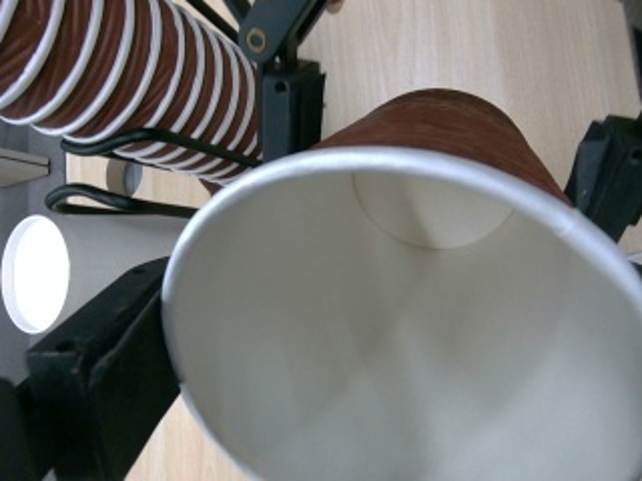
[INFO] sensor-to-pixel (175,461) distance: 35.6 cm
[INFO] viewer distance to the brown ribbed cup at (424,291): 13.6 cm
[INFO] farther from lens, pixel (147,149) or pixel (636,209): pixel (147,149)
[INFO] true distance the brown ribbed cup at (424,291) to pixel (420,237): 2.9 cm
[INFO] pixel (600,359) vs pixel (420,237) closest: pixel (600,359)
